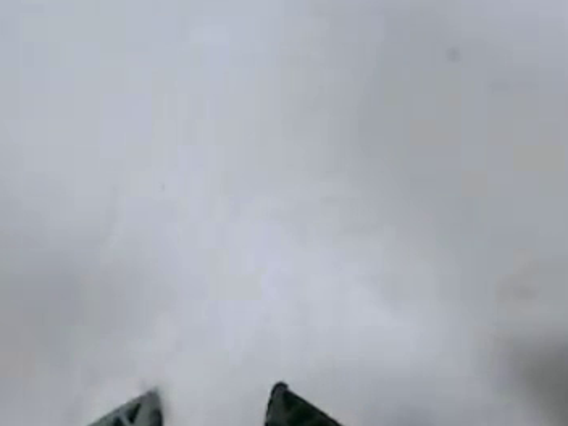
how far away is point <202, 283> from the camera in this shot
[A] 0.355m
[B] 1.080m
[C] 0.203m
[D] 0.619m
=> [C] 0.203m
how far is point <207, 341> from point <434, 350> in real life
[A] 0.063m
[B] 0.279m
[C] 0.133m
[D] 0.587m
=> [A] 0.063m
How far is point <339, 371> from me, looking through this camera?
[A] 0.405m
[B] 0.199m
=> [B] 0.199m
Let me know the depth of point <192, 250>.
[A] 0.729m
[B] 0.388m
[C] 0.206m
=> [C] 0.206m
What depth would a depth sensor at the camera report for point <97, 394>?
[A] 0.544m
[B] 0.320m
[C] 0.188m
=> [C] 0.188m
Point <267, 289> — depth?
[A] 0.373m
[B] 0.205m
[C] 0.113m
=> [B] 0.205m
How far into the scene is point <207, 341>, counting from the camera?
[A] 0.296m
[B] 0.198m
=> [B] 0.198m
